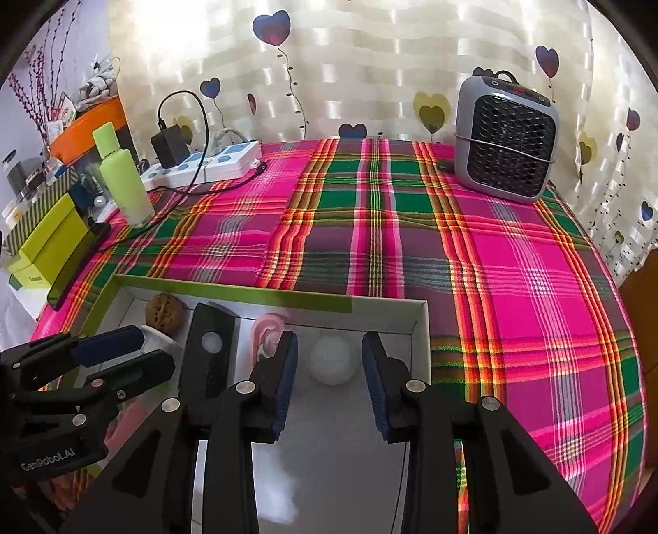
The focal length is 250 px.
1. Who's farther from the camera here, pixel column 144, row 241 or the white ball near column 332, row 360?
Looks like pixel column 144, row 241.
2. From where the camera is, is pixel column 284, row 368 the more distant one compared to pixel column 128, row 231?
nope
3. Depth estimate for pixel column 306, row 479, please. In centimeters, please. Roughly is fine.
Around 10 centimetres.
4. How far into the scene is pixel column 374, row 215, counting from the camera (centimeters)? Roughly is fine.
Its depth is about 22 centimetres.
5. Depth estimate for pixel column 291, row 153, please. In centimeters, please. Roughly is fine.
Depth: 34 centimetres.
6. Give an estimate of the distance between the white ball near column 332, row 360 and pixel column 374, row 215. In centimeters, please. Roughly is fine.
About 15 centimetres apart.
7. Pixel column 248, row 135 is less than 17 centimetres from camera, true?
nope
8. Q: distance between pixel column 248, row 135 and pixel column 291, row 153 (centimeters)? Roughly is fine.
Around 15 centimetres, point to point.
